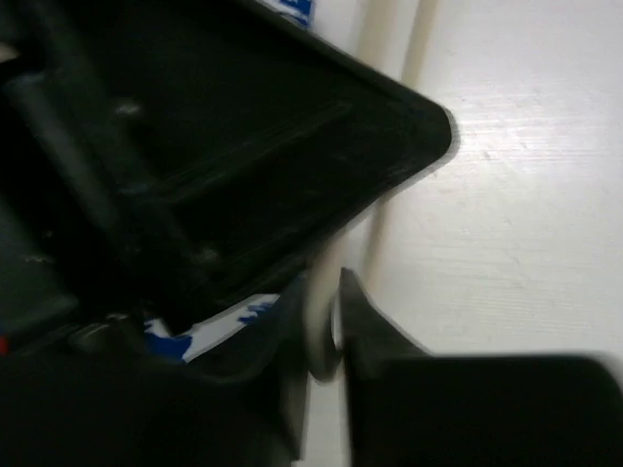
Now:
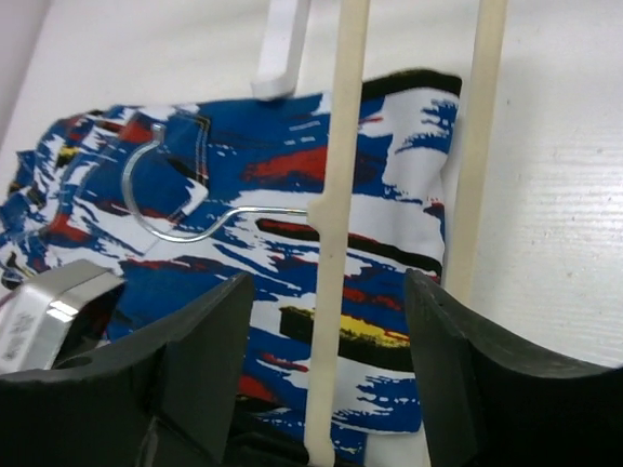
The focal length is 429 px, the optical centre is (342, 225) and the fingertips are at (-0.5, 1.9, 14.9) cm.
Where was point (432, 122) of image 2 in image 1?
[291, 15]
